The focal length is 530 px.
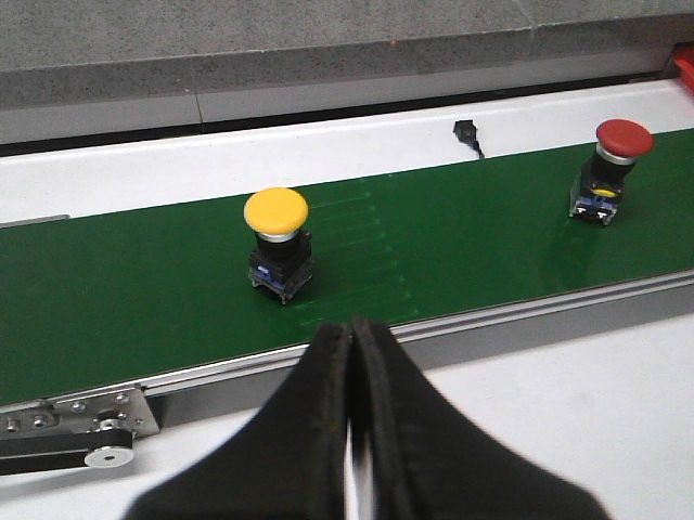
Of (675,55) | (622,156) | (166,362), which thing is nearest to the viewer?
(166,362)

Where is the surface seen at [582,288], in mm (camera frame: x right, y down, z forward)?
(166, 37, 379)

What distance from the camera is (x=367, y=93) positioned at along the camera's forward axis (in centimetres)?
61.5

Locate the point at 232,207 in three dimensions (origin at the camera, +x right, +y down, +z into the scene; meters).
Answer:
(-0.092, -0.023, 0.422)

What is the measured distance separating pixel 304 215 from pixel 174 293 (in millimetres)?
118

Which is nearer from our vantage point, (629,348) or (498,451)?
(498,451)

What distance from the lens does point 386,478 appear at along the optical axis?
6.7cm

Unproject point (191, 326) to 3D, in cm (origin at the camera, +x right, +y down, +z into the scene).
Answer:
(-10.3, 5.9, 34.9)

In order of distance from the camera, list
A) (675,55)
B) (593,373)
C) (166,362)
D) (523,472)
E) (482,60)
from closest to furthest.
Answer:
(523,472), (166,362), (593,373), (482,60), (675,55)

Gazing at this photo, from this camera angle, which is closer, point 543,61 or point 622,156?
point 622,156

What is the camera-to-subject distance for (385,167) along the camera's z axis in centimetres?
56.9

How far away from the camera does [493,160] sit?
0.465 meters

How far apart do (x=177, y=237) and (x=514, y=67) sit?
447 mm

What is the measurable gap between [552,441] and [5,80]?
0.560 metres

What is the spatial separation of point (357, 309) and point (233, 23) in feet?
1.202

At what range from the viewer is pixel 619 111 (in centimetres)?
65.0

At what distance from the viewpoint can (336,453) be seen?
0.071 m

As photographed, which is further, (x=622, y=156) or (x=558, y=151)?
(x=558, y=151)

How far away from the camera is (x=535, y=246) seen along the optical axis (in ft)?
1.320

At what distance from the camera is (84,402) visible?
32.0 centimetres

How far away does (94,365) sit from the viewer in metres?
0.329

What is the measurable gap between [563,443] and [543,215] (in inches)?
6.67
